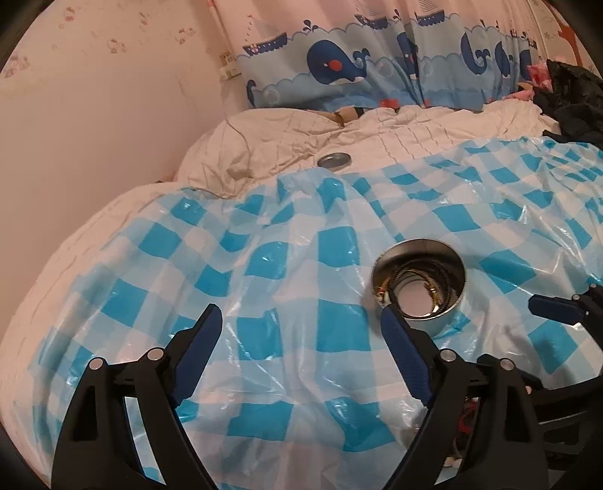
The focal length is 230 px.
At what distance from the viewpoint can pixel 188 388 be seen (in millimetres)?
68

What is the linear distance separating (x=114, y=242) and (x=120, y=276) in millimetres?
63

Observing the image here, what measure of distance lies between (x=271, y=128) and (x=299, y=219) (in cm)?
68.5

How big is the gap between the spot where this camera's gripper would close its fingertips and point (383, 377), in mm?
124

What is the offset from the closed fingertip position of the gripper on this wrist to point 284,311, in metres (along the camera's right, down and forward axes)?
(-0.016, 0.035, 0.110)

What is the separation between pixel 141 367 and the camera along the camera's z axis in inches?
2.37

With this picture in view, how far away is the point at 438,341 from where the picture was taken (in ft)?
0.607

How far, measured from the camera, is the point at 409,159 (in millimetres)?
530

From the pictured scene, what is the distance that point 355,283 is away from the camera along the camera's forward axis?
26.7 centimetres

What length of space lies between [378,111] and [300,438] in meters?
1.025

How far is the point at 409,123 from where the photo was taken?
28.15 inches

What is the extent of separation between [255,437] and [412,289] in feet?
0.727

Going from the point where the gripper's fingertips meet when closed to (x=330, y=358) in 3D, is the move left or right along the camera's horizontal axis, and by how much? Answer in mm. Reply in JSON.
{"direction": "right", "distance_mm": 29}

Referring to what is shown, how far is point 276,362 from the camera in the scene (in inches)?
8.79

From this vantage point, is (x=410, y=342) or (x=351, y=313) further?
(x=351, y=313)

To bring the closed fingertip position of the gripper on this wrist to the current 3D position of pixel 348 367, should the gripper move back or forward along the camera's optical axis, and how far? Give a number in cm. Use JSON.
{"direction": "forward", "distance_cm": 6.0}

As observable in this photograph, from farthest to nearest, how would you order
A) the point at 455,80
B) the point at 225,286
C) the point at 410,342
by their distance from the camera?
the point at 455,80
the point at 225,286
the point at 410,342

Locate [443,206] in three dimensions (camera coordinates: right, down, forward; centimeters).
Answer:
(20.6, -5.6, 28.5)

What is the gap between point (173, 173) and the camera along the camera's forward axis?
79.2cm

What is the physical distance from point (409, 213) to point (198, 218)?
358 millimetres

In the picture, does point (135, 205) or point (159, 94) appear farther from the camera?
point (159, 94)

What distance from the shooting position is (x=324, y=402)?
159 mm

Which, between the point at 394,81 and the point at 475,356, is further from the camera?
the point at 394,81

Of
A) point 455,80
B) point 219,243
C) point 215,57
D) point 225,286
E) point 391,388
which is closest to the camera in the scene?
point 391,388

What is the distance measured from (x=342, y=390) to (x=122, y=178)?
82.4cm

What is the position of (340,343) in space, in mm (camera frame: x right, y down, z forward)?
(40, 96, 209)

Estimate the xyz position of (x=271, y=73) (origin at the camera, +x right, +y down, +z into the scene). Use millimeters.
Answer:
(-124, -746, 803)
